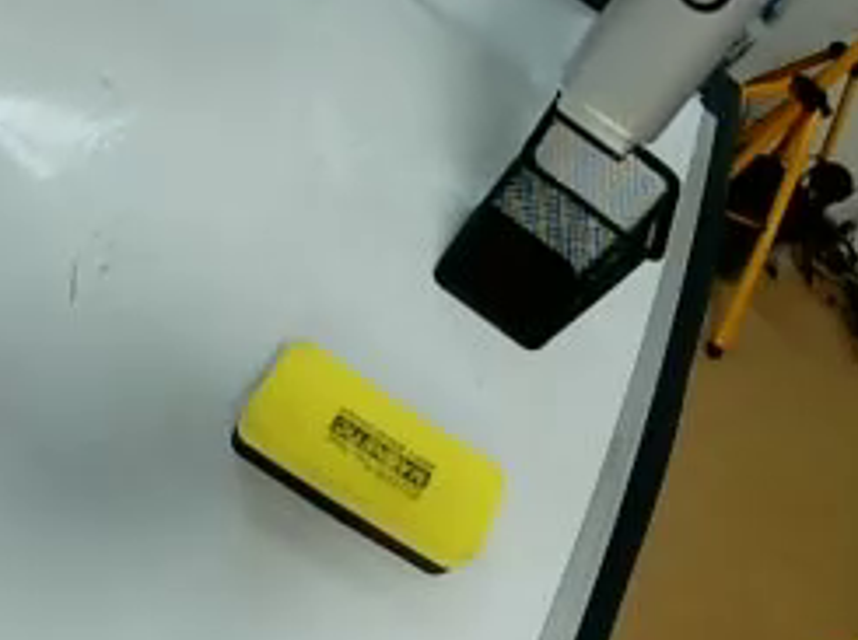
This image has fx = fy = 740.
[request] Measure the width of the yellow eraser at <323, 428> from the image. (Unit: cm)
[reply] 6
